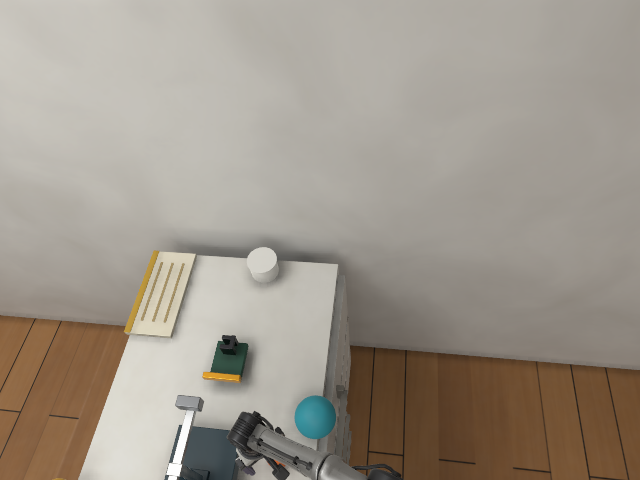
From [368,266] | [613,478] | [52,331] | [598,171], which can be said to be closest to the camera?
[598,171]

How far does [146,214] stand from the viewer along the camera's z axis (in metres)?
1.535

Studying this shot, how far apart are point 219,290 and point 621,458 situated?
5.490ft

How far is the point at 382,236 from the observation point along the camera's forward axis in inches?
58.21

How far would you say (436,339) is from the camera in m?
2.059

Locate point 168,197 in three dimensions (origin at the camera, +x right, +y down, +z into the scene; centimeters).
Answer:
(-44.8, -12.6, 144.5)

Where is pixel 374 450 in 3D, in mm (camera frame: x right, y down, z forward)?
(220, 849, 1969)

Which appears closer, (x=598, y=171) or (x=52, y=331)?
(x=598, y=171)

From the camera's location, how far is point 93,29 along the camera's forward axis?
3.259 ft

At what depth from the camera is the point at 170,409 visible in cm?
128.6

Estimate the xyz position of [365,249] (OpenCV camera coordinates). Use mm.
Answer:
(144, 30, 1550)

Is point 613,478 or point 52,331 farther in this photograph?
point 52,331

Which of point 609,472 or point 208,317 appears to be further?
point 609,472

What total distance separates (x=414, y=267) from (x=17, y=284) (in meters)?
1.699

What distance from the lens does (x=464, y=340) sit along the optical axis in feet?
6.669

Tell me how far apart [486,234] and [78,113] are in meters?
1.131

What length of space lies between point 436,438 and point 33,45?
73.99 inches

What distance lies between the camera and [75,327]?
2386mm

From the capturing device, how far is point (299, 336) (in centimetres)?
137.4

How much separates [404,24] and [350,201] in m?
0.544

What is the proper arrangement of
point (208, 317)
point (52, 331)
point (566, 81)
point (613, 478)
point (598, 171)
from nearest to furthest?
point (566, 81)
point (598, 171)
point (208, 317)
point (613, 478)
point (52, 331)

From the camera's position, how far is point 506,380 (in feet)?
6.842

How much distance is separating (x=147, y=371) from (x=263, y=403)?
13.51 inches
